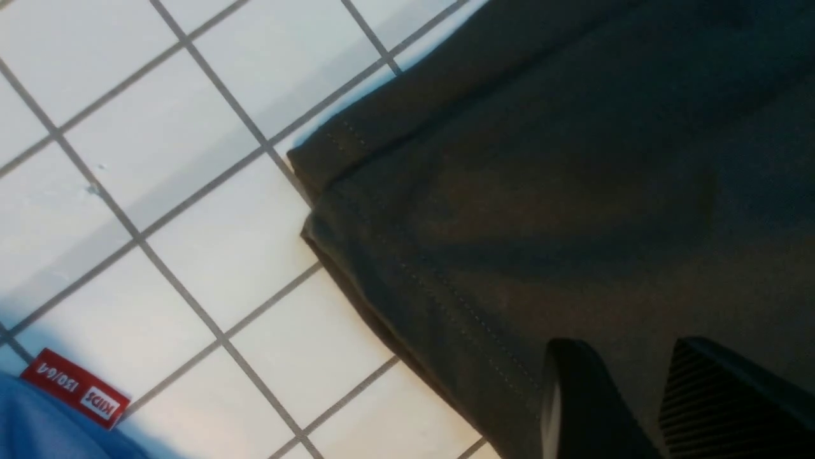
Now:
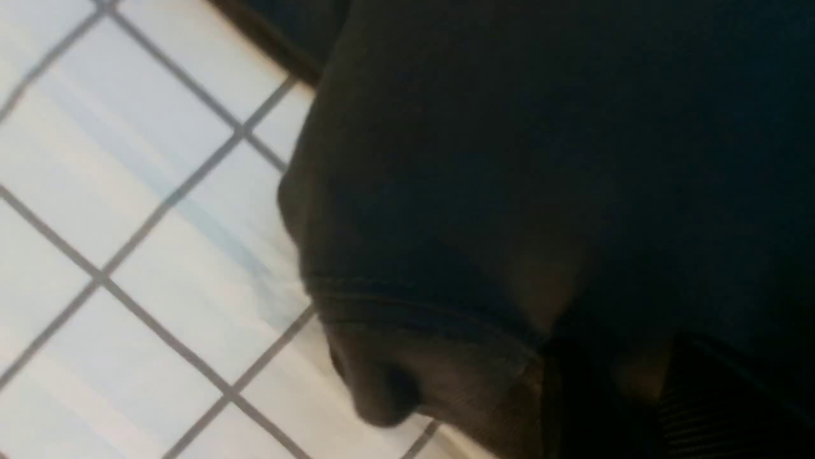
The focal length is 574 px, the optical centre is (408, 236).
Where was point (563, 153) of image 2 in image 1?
out of view
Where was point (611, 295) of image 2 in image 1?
out of view
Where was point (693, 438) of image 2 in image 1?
on the gripper
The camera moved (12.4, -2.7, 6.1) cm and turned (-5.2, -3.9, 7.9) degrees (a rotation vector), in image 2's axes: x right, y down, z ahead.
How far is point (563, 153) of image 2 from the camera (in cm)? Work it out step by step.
Match in image 1: out of view, so can't triangulate
Depth by eye ≈ 11.9 cm
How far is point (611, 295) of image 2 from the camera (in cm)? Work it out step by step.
Match in image 1: out of view, so can't triangulate
Depth by eye ≈ 12.4 cm
